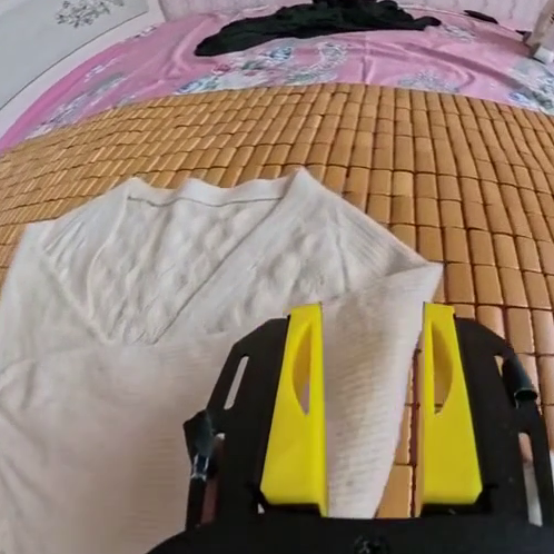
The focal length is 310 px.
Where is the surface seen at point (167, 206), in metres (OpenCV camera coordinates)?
(-0.118, -0.073, 0.327)

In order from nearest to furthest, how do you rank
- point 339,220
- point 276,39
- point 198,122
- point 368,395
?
point 368,395, point 339,220, point 198,122, point 276,39

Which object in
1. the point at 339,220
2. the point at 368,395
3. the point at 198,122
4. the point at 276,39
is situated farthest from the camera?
the point at 276,39

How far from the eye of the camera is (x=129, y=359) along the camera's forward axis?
0.784 ft

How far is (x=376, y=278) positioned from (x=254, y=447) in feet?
0.59

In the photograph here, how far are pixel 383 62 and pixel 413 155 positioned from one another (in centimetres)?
33.1

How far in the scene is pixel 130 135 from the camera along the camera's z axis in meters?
0.48

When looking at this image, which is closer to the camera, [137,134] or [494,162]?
[494,162]

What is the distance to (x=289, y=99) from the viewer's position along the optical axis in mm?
441

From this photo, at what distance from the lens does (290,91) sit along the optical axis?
18.09 inches

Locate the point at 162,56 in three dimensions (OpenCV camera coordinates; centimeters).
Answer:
(-37.2, -62.7, 78.6)

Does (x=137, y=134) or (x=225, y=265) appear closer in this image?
(x=225, y=265)

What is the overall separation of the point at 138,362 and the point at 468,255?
28.3cm

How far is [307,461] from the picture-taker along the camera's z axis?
62 mm

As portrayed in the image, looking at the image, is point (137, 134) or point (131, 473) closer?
point (131, 473)

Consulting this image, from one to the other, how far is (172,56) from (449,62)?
70.1 cm

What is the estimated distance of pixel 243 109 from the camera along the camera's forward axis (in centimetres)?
44.9

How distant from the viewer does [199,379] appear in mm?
214

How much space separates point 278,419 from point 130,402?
190 mm

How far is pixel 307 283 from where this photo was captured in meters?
0.24

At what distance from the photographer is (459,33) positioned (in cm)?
62.2

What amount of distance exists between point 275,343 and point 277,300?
13.6 centimetres

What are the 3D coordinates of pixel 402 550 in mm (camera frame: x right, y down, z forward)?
(17, 45, 36)
